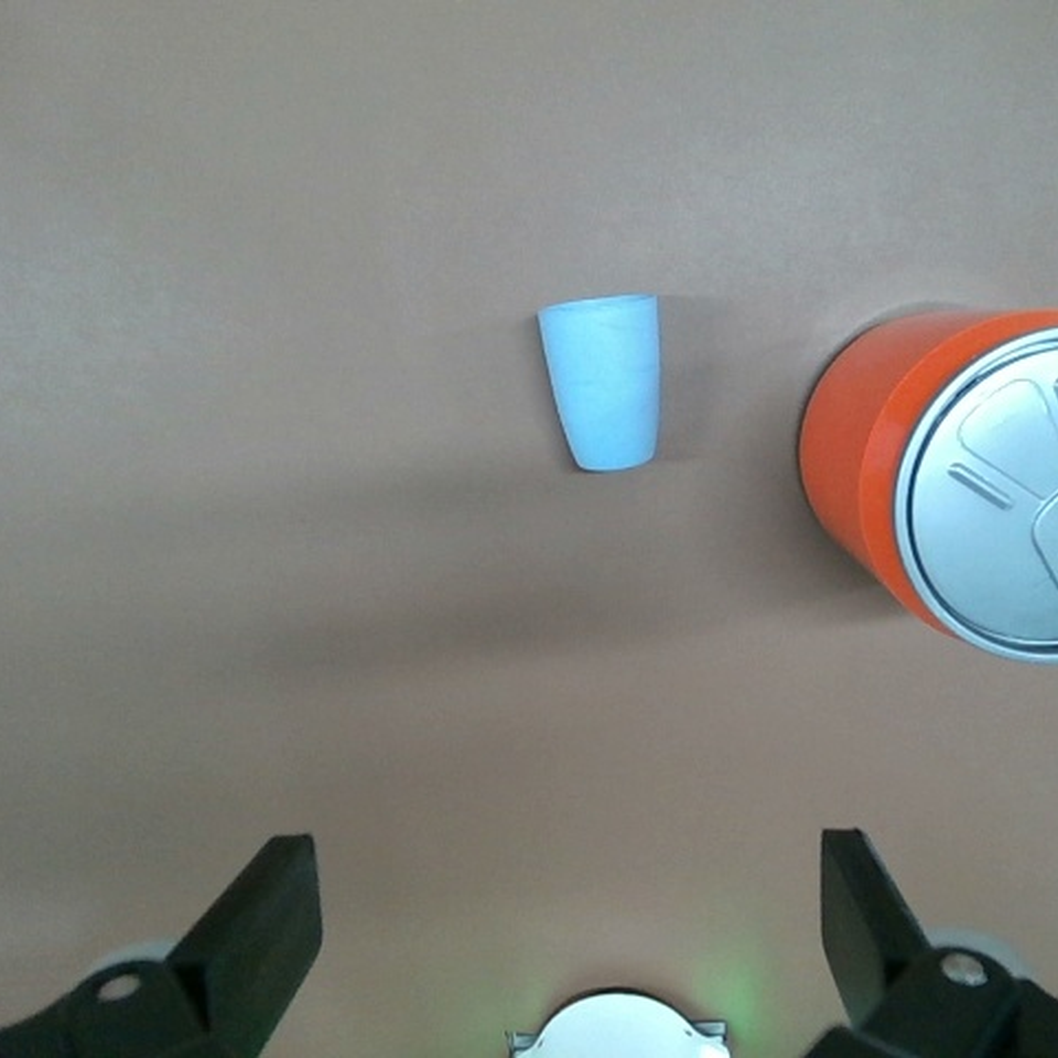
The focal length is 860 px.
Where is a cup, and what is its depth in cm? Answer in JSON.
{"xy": [600, 340], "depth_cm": 51.1}
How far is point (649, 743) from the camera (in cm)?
66.0
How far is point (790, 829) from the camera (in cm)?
67.7
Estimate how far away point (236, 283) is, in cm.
57.7
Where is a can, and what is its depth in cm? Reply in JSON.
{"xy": [1030, 468], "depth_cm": 40.2}
